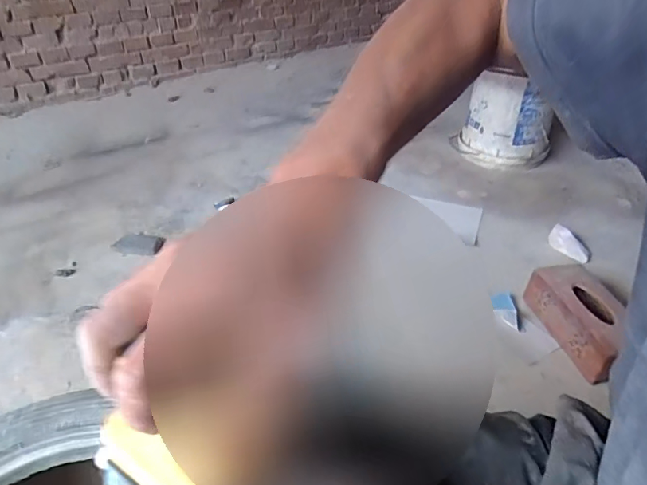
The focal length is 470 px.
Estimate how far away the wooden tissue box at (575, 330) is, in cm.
102.0
